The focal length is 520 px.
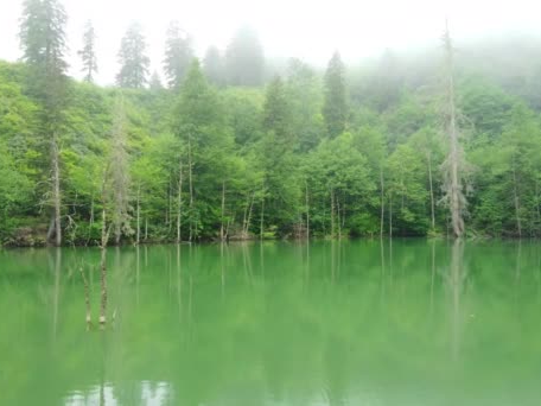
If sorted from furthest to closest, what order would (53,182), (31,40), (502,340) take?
(31,40)
(53,182)
(502,340)

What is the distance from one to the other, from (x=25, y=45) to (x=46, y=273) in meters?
31.2

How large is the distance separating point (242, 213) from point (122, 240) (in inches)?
433

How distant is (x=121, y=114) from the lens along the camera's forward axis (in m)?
28.2

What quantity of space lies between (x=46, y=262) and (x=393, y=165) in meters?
34.4

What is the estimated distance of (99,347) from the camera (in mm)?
8457

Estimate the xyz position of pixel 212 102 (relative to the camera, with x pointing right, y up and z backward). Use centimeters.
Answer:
(-439, 765, -4000)

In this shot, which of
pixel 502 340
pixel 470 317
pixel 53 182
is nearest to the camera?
pixel 502 340

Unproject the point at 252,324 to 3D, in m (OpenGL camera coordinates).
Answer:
(-0.36, -2.35, -10.14)

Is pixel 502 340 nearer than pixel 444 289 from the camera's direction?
Yes

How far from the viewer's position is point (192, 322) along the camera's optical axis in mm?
10425

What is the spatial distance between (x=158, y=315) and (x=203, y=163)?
2862 centimetres

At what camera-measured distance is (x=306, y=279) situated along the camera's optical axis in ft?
56.0

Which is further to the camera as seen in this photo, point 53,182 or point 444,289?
point 53,182

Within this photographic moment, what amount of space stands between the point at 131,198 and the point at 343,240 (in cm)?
2000

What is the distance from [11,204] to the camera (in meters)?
32.6

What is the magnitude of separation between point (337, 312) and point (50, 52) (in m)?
35.6

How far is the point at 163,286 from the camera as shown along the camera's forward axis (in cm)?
1543

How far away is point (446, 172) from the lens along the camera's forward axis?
3919cm

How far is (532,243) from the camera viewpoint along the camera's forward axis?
38276mm

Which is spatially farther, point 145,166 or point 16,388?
point 145,166

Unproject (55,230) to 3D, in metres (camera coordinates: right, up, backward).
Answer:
(-13.69, -1.77, -33.38)

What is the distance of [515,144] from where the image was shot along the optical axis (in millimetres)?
46197
